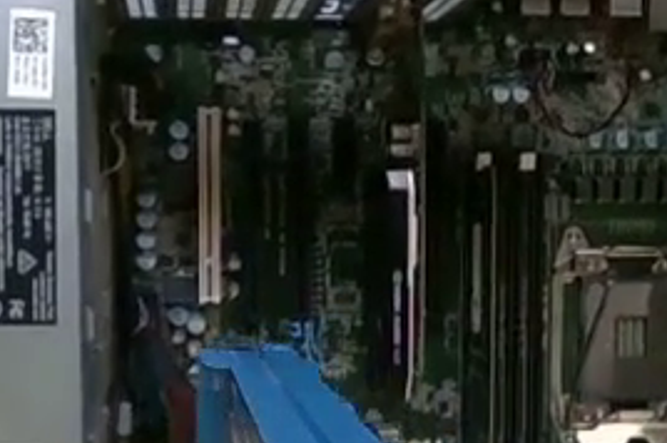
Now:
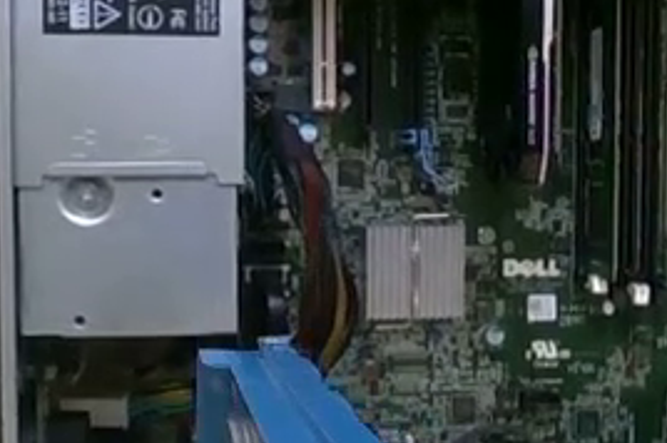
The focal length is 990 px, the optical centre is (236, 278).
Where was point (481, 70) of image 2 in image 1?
[368, 258]
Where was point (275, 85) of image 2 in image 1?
[164, 278]
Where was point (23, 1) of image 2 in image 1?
out of view
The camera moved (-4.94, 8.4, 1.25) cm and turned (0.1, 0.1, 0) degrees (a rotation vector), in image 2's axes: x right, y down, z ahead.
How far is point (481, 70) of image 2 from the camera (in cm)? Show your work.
Match in image 1: (368, 258)
Lens distortion: small
Without the rotation = (368, 258) rotated by (-0.1, -0.1, 0) degrees = (366, 260)
Shift in y = 260 - 70 = 190 px
Pixels from centre = 260 - 278 = -18 px
Depth = (focal length · move down - pixels from centre · move ahead) / shift = (990 · 8.4 - (-18) · 1.25) / 190 = (8316 - (-22.5)) / 190 = 8338.5 / 190 = 43.9 cm
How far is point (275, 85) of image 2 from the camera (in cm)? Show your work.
Match in image 1: (164, 278)
Lens distortion: small
Without the rotation = (164, 278) rotated by (-0.1, -0.1, 0) degrees = (162, 280)
Shift in y = 280 - 85 = 195 px
Pixels from centre = 280 - 278 = 2 px
Depth = (focal length · move down - pixels from centre · move ahead) / shift = (990 · 8.4 - 2 · 1.25) / 195 = (8316 - 2.5) / 195 = 8313.5 / 195 = 42.6 cm
